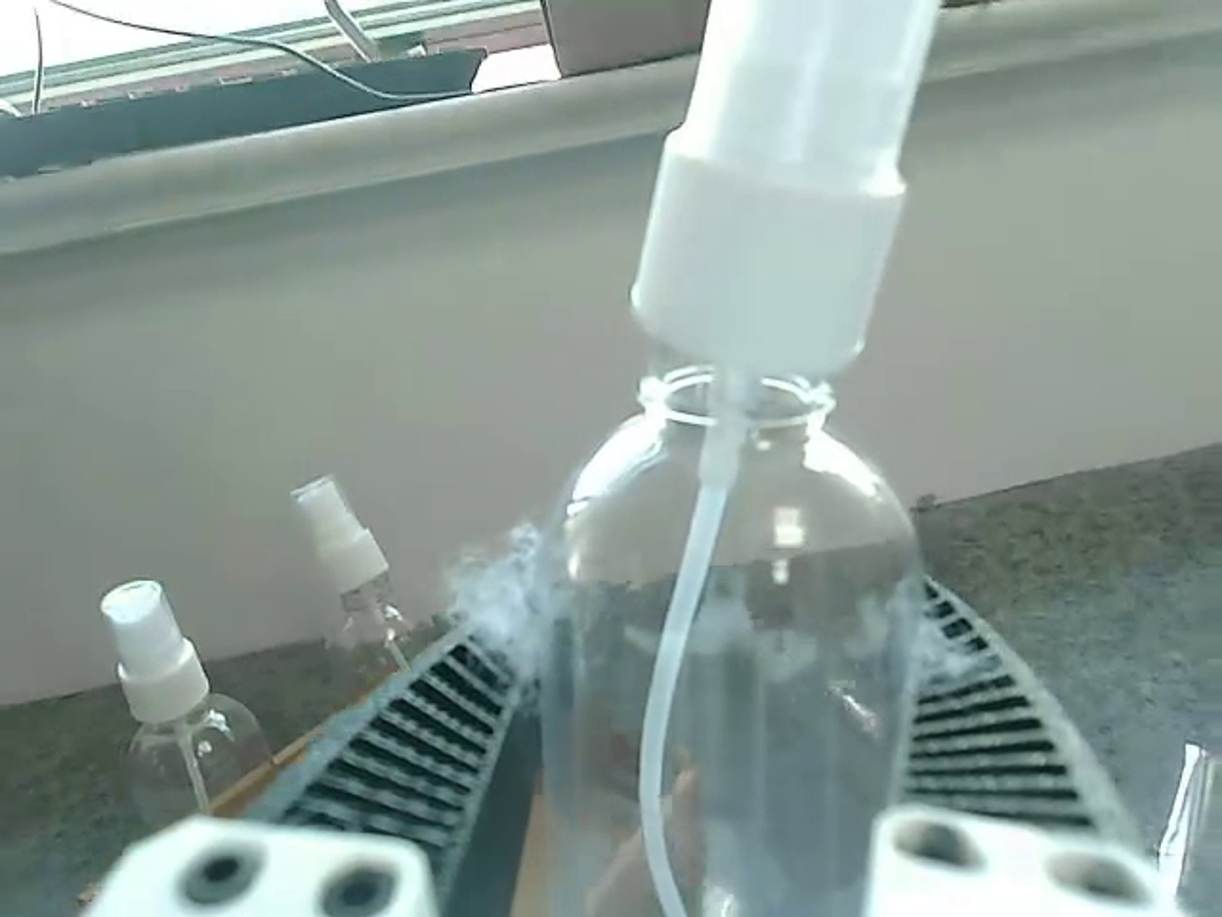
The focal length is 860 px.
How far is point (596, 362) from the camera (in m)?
0.46
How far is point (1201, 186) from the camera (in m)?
0.46
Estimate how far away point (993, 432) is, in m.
0.50
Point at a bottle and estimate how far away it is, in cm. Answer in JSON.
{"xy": [197, 744], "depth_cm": 27.5}
